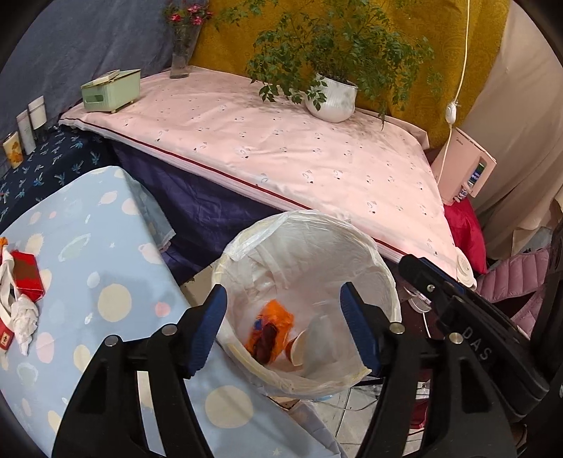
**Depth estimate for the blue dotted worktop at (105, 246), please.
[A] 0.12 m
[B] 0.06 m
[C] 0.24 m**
[C]

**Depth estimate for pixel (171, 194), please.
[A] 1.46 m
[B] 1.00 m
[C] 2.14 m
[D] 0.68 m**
[D]

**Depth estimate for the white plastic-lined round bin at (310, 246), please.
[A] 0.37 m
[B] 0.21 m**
[A]

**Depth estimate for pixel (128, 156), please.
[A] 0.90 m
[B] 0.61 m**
[B]

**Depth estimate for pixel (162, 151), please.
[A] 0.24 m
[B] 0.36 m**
[B]

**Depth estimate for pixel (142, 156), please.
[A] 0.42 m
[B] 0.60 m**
[B]

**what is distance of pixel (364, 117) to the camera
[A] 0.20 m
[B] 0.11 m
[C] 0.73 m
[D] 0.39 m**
[C]

